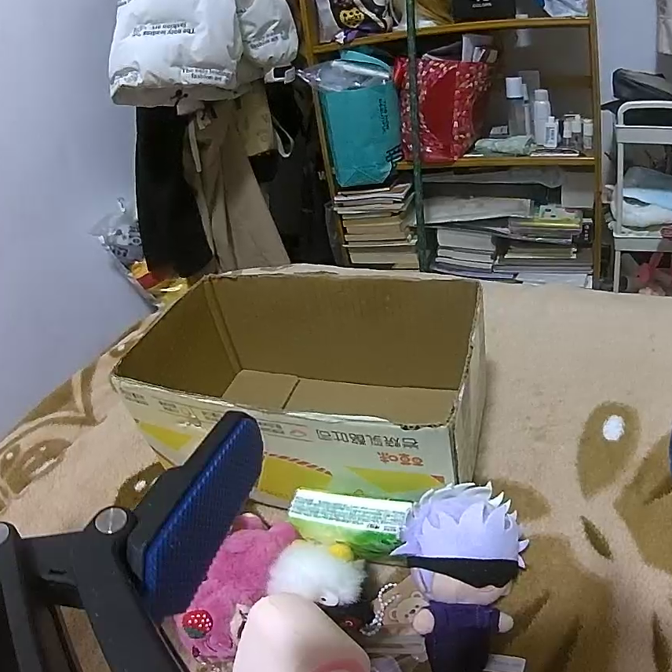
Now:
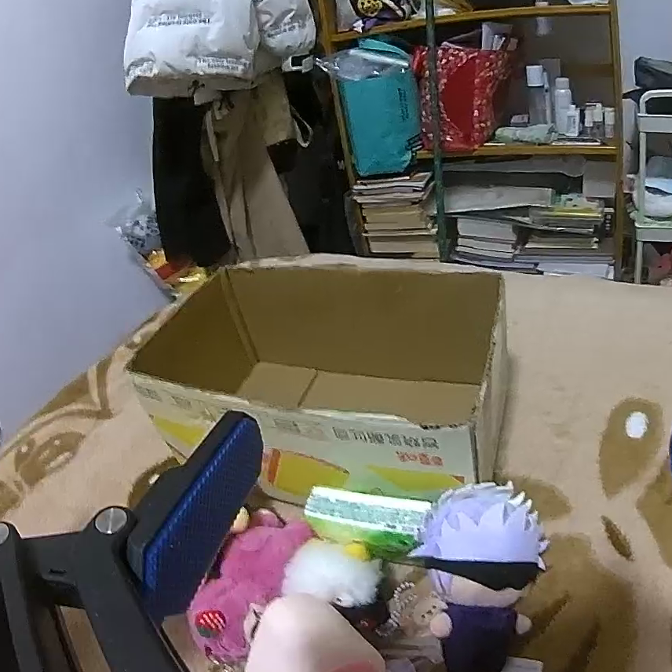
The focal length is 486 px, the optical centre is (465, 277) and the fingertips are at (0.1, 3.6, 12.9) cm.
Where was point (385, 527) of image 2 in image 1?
[367, 527]
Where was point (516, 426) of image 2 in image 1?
[495, 430]
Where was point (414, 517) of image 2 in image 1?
[395, 517]
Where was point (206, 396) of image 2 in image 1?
[192, 400]
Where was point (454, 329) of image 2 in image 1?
[433, 336]
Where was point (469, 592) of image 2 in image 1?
[451, 589]
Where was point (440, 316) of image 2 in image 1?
[420, 324]
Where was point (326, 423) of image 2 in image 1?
[309, 425]
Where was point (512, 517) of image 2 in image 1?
[491, 516]
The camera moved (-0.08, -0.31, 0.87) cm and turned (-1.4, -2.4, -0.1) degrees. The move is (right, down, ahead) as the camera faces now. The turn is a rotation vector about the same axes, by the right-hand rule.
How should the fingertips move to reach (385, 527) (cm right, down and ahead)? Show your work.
Same point in image 1: (367, 527)
Lens distortion: too large to triangulate
Depth by eye ≈ 23.7 cm
Right of the camera ≈ -4.4 cm
Down from the camera ≈ 13.6 cm
Offset = (right, down, depth) − fingertips = (-4.4, 13.6, 23.7) − (0.1, 3.6, 12.9) = (-4.5, 10.0, 10.8) cm
Would closing now pinch that exact spot? no
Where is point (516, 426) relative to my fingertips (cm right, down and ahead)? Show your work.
Same point in image 1: (495, 430)
Lens distortion: small
Corrected for the turn = (495, 430) rotated by (1.4, 2.4, 0.1) degrees = (515, 418)
Disparity in y = 418 − 426 = -8 px, too small to triangulate
Depth by eye ≈ 35.9 cm
Right of the camera ≈ 3.9 cm
Down from the camera ≈ 11.5 cm
Offset = (right, down, depth) − fingertips = (3.9, 11.5, 35.9) − (0.1, 3.6, 12.9) = (3.8, 7.9, 23.0) cm
Would closing now pinch that exact spot? no
